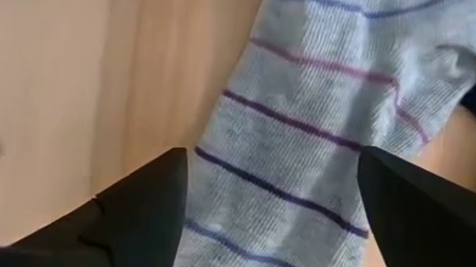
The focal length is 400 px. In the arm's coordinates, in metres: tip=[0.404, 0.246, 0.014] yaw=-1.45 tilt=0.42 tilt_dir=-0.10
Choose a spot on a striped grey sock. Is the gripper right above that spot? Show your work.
Striped grey sock: at (326, 115)
Where the gripper would land: (279, 166)
Error right in the picture ≈ 0.013 m
Error up in the picture ≈ 0.016 m
Picture right, in the arm's axes = (cos(yaw), sin(yaw)) = (cos(-1.45), sin(-1.45)) = (0.121, -0.993)
Picture up, in the arm's axes = (-sin(yaw), cos(yaw)) = (0.993, 0.121)
Move = error right × picture right + error up × picture up = 0.013 × (0.121, -0.993) + 0.016 × (0.993, 0.121) = (0.017, -0.011) m
Target = tip + move = (0.404, 0.246) + (0.017, -0.011) = (0.421, 0.235) m
Distance to move = √(0.017² + (-0.011)²) = 0.02025 m
Lined up (within 0.02 m)? 0.02025 ≥ 0.02, so no
